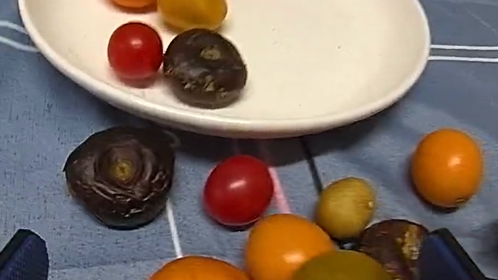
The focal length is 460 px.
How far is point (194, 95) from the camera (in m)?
0.217
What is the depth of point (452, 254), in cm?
9.4
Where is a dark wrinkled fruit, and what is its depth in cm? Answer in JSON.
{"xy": [121, 170], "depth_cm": 18.3}
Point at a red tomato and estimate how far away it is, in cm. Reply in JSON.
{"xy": [240, 181], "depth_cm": 18.4}
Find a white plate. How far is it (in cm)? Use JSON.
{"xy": [327, 30], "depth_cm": 29.7}
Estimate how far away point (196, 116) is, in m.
0.185
